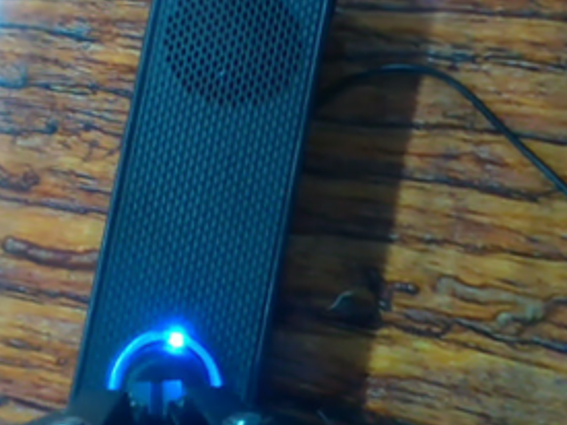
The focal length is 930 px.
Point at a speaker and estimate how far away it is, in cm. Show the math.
Location: (192, 254)
Endpoints: (121, 145), (295, 180)
Apparent span = sqrt((295 - 121)^2 + (180 - 145)^2) = 177 px
Actual span ≈ 5.7 cm
Distance from the camera = focal length * actual span / apparent span = 930 * 5.7 / 177 = 29.9 cm
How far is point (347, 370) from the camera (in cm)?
34.1
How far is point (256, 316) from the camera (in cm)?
29.4
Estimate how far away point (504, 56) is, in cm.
34.5
